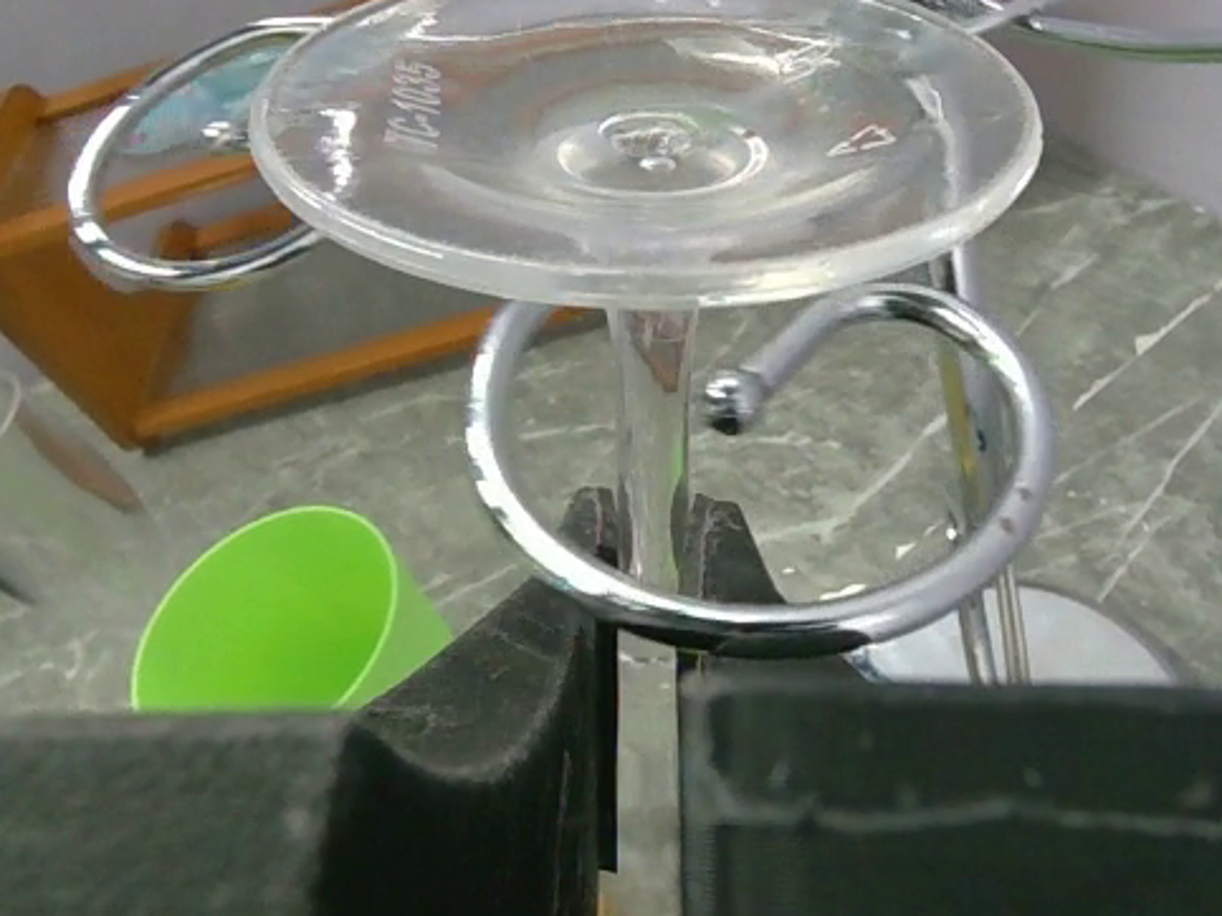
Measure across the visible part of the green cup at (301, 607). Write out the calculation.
True span ~ 8.4 cm
Opposite edges: (158, 611), (431, 604)
Span in the image = sqrt((431 - 158)**2 + (611 - 604)**2) = 273 px
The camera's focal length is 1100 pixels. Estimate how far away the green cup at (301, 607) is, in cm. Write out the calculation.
Depth = focal length * true span / span in the image = 1100 * 8.4 / 273 = 33.8 cm
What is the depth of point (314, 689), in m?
0.37
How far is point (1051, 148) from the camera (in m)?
0.62
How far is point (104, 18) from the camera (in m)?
0.66
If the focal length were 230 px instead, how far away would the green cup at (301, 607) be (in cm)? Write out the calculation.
Depth = focal length * true span / span in the image = 230 * 8.4 / 273 = 7.1 cm
